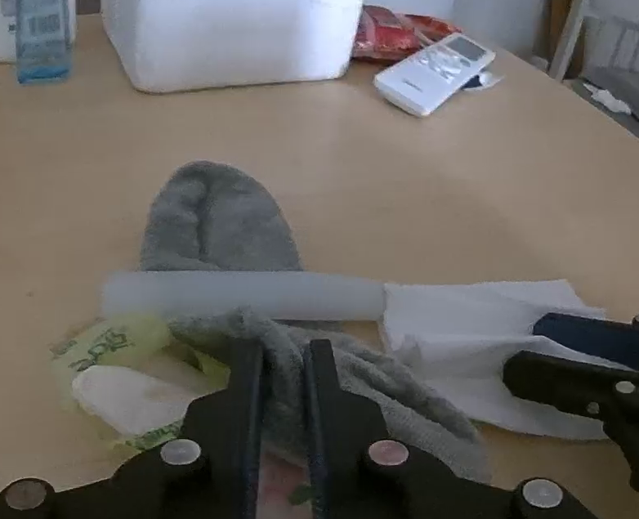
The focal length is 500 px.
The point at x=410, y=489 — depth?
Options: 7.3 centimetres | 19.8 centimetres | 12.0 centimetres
7.3 centimetres
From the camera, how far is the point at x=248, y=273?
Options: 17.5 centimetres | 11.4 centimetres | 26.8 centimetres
17.5 centimetres
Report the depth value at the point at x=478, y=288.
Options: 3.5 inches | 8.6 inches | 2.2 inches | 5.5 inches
8.6 inches
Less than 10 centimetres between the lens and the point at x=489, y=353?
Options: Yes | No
No
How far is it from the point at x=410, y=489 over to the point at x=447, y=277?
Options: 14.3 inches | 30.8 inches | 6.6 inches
6.6 inches
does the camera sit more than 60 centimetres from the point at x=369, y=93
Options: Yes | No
No
